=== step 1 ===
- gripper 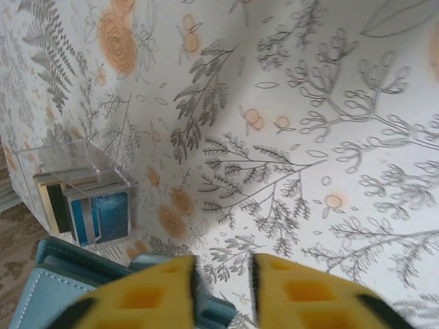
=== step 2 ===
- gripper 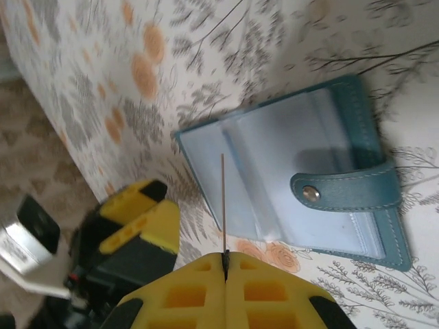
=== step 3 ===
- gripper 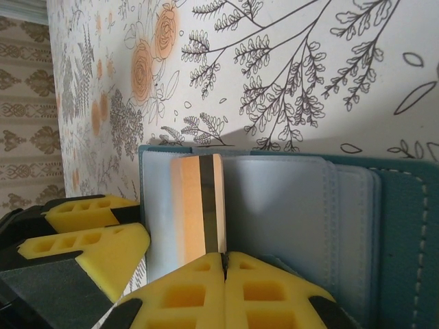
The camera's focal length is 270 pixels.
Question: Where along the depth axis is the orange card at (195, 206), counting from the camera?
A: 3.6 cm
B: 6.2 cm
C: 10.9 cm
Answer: C

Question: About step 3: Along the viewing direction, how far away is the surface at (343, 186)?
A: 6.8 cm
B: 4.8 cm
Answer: A

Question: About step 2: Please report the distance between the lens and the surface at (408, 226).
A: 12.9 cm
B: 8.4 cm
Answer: A

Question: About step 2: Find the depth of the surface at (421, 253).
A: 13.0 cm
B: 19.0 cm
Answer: A

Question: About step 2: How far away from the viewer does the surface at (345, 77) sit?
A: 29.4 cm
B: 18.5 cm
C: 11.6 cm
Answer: C

